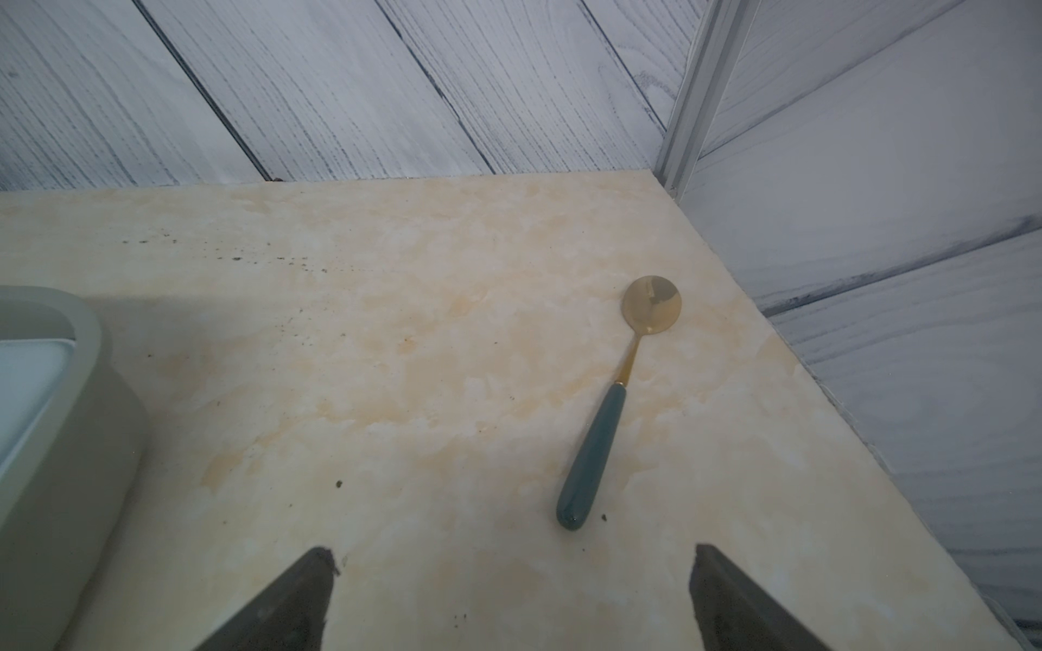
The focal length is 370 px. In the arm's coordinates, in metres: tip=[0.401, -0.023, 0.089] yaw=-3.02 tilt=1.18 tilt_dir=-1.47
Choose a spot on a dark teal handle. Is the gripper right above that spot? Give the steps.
Dark teal handle: pixel (591, 459)
Going straight down, the gripper lands at: (506, 604)
Gap right in the image: about 0.042 m
Gap up in the image: about 0.057 m
Image right, in the arm's axes = (cos(yaw), sin(yaw)) = (cos(-3.02), sin(-3.02)) = (-0.993, -0.121)
Image up, in the arm's axes = (-sin(yaw), cos(yaw)) = (0.121, -0.993)
Move = gap right * image right + gap up * image up = 0.042 * (-0.993, -0.121) + 0.057 * (0.121, -0.993) = (-0.035, -0.062) m
New position = tip + move = (0.401, -0.023) + (-0.035, -0.062) = (0.366, -0.085) m
Length of the move = sqrt((-0.035)^2 + (-0.062)^2) = 0.071 m
Lined up (within 0.02 m)? 0.071 >= 0.02, so no
